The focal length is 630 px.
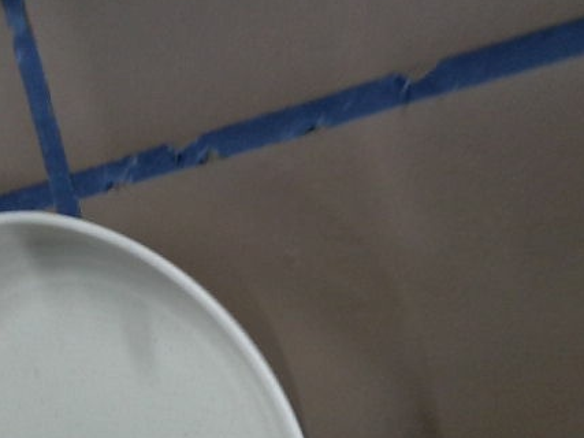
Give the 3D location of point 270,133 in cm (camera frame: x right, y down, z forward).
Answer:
(-0.7, -2.8, 20.4)

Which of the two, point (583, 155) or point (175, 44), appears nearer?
point (583, 155)

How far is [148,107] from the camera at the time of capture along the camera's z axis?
0.703 ft

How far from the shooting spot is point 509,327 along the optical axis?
0.623 feet

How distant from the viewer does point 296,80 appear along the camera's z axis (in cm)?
19.9

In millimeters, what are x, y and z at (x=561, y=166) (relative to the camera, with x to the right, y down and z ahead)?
(76, -15, 181)

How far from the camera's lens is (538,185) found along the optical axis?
0.603ft

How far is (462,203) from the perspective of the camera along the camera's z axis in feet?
0.624

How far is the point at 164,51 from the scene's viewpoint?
0.210 m

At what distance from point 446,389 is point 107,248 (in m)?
0.120

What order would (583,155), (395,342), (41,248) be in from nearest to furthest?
(583,155) → (395,342) → (41,248)

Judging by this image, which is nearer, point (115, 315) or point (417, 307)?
point (417, 307)

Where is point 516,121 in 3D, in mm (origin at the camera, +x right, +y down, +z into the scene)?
(64, -28, 183)

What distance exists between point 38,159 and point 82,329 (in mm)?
65

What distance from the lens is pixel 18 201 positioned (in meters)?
0.236

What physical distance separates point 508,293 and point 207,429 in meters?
0.111

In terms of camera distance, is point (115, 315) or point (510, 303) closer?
point (510, 303)

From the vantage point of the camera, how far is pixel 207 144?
0.210 metres

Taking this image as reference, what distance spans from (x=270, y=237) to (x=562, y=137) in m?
0.092

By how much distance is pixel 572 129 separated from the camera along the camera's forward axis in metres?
0.179

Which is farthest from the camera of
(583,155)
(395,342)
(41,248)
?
(41,248)

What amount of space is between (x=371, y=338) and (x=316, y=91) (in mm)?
80

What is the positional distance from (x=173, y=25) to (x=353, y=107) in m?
0.067
